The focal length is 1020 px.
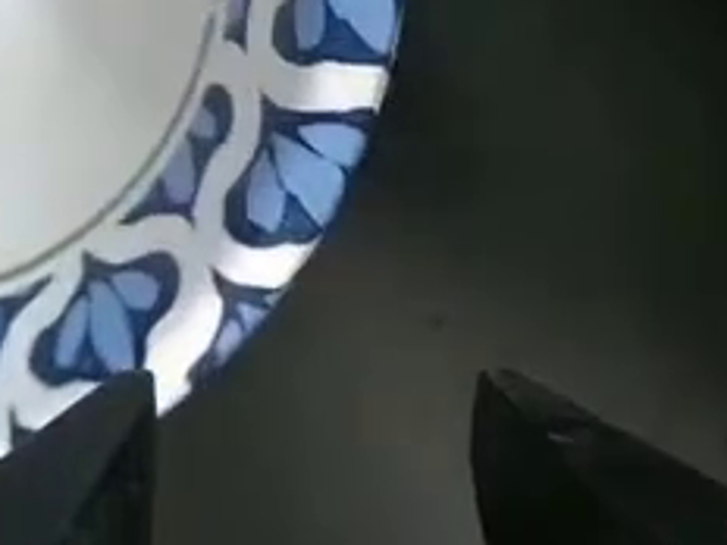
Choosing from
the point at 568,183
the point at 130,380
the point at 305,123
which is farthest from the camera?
the point at 568,183

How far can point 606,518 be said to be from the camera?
7.9cm

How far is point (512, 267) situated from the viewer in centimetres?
20.2

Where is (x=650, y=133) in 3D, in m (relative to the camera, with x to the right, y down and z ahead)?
(0.053, -0.026, 0.199)

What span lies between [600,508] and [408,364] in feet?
0.411

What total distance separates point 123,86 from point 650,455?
0.119 m

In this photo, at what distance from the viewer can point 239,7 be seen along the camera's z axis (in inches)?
6.30

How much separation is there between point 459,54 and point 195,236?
2.56 inches

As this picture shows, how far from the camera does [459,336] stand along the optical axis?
0.204m

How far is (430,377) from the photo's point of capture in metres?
0.205

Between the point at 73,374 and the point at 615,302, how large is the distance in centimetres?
10.8

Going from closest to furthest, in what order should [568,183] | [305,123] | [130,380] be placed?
[130,380] < [305,123] < [568,183]

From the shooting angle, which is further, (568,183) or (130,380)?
(568,183)

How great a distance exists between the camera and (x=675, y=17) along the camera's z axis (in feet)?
0.635

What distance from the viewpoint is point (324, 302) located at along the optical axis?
0.198 meters

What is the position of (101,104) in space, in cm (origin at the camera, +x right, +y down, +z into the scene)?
(-4.6, -2.9, 17.4)

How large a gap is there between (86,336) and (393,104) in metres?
0.072

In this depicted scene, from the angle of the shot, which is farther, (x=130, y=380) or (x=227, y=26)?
(x=227, y=26)

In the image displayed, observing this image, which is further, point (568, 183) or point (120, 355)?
point (568, 183)

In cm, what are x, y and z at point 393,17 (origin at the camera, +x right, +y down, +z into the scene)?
(0.4, -3.7, 14.8)

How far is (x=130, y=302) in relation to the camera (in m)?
0.157

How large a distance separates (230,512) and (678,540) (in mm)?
147

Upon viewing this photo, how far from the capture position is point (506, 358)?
20.7 centimetres
